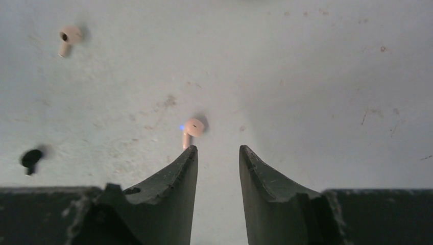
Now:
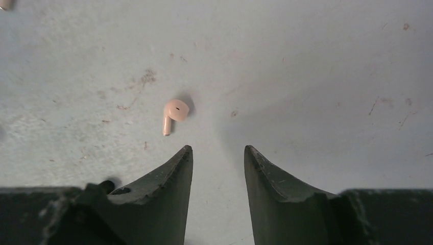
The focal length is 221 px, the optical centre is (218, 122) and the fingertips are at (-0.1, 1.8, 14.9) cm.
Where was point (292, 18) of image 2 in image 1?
[286, 48]
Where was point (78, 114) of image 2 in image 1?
[113, 134]
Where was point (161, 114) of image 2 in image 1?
[181, 131]
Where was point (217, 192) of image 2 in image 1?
[231, 199]
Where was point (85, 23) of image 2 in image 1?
[120, 62]
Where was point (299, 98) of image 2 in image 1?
[298, 112]
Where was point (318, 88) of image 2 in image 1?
[313, 103]
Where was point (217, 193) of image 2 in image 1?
[231, 200]
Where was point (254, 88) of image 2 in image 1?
[258, 106]
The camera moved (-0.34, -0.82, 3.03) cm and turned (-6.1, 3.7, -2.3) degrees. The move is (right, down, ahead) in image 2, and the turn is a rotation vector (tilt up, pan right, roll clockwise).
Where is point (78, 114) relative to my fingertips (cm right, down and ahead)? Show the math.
Same point in image 1: (113, 134)
Lens distortion: small
With the camera's turn undone = (113, 134) rotated by (6.1, -3.7, 2.3) degrees = (95, 106)
Shift in x = 95 - 78 = 17 px
Pixels from centre = 95 - 218 = -123 px
Depth = (focal length · move right - pixels from centre · move ahead) / shift = (221 · (-0.34) - (-123) · 3.03) / 17 = (-75.14 - (-372.69)) / 17 = 297.55 / 17 = 17.5 cm
Right of the camera = (x - centre x) · depth / focal length = (78 - 218) · 17.5 / 221 = -11.1 cm
Down from the camera = (y - centre y) · depth / focal length = (114 - 122) · 17.5 / 221 = -0.6 cm
From the fingertips = (right, down, depth) - fingertips = (-11.1, -0.6, 17.5) - (-0.1, 1.8, 14.9) = (-11.0, -2.4, 2.6) cm
Between the fingers? no
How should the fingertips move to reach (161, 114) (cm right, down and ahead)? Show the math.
Same point in image 1: (181, 131)
Lens distortion: small
With the camera's turn undone = (181, 131) rotated by (6.1, -3.7, 2.3) degrees = (166, 106)
Shift in y = 106 - 114 = -8 px, too small to triangulate
Estimated depth ≈ 17.4 cm
Right of the camera = (x - centre x) · depth / focal length = (161 - 218) · 17.4 / 221 = -4.5 cm
Down from the camera = (y - centre y) · depth / focal length = (114 - 122) · 17.4 / 221 = -0.6 cm
From the fingertips = (right, down, depth) - fingertips = (-4.5, -0.6, 17.4) - (-0.1, 1.8, 14.9) = (-4.4, -2.4, 2.5) cm
Between the fingers? no
